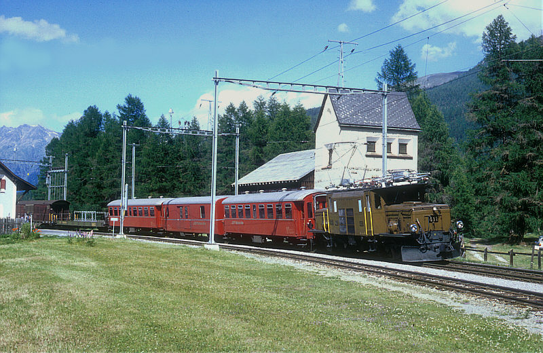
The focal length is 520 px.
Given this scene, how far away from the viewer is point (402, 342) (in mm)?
8359

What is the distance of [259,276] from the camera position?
54.2ft

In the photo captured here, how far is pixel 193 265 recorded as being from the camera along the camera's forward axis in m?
19.2

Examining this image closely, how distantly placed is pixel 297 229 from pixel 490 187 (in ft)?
58.6

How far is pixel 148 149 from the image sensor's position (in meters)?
76.6

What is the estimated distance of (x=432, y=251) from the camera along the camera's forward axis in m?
19.5

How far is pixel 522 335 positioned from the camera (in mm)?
9078

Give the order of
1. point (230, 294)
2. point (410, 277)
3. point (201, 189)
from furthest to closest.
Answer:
point (201, 189) → point (410, 277) → point (230, 294)

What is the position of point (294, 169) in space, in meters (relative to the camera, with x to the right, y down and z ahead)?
(2.25, -0.68, 49.91)

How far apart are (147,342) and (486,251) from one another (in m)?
18.3

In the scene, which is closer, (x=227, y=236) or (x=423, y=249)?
(x=423, y=249)

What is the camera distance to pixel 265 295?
12562 mm

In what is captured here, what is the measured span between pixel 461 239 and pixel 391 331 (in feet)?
40.9

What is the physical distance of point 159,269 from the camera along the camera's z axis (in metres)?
17.3

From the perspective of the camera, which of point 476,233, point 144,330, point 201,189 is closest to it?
point 144,330

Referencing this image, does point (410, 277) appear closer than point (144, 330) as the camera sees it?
No

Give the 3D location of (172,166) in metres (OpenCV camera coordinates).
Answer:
(-14.52, -1.44, 75.94)

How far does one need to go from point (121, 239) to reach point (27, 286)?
2190 cm

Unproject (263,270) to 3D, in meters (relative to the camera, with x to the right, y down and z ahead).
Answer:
(-0.30, 3.32, 18.38)

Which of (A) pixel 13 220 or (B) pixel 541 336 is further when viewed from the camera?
(A) pixel 13 220

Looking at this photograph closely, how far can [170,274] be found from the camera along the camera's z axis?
16047 mm

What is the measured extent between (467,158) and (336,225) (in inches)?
1000

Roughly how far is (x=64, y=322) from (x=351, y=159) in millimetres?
34269
